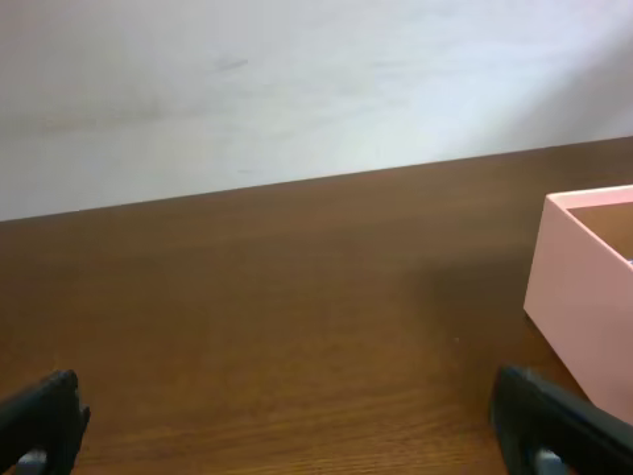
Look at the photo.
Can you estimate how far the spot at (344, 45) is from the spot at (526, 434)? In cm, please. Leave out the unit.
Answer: 54.4
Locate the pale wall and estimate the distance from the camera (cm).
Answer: (263, 91), 56.6cm
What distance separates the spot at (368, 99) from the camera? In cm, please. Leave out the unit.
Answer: 58.4
